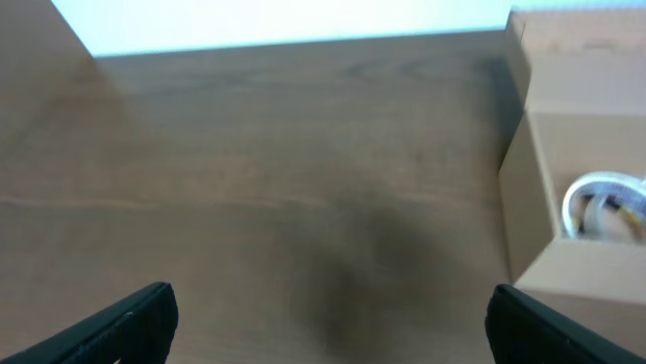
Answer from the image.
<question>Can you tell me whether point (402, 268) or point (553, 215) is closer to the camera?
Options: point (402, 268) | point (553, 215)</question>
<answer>point (553, 215)</answer>
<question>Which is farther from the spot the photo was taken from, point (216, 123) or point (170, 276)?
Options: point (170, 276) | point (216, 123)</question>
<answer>point (216, 123)</answer>
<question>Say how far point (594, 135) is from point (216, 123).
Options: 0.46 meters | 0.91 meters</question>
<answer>0.46 meters</answer>
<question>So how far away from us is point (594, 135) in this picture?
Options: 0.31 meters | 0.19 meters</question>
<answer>0.31 meters</answer>
